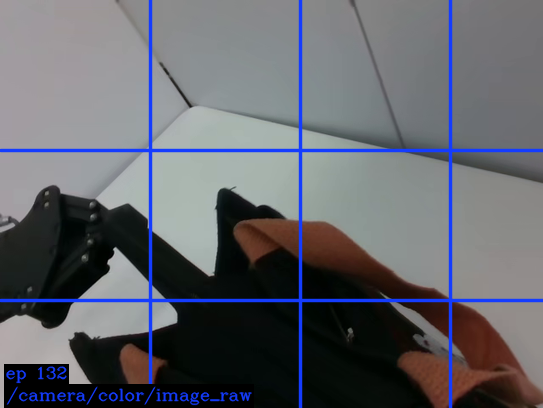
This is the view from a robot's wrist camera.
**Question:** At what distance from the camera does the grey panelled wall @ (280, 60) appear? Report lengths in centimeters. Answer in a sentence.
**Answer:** The grey panelled wall @ (280, 60) is at a depth of 61.1 cm.

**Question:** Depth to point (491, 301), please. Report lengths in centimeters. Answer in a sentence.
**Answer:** Point (491, 301) is at a depth of 40.9 cm.

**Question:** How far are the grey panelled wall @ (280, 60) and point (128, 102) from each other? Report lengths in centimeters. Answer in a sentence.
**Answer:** The distance from the grey panelled wall @ (280, 60) to point (128, 102) is 33.8 cm.

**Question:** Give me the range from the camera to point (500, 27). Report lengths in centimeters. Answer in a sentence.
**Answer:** In this image, the depth of point (500, 27) is roughly 37.5 cm.

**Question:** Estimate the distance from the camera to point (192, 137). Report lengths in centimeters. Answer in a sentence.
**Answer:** The picture puts point (192, 137) at a depth of 82.2 cm.

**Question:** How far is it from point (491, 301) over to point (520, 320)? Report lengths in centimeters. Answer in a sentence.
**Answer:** Point (520, 320) lies at a distance from point (491, 301) of about 2.6 cm.

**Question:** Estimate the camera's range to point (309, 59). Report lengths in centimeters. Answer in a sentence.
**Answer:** In camera coordinates, point (309, 59) has a depth of 57.1 cm.

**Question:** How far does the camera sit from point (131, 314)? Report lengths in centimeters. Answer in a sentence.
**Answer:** Judging by eye, point (131, 314) is 60.4 cm from the camera.

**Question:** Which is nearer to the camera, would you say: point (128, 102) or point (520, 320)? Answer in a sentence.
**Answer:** Comparing how far point (128, 102) and point (520, 320) are from the camera, the nearer is point (520, 320).

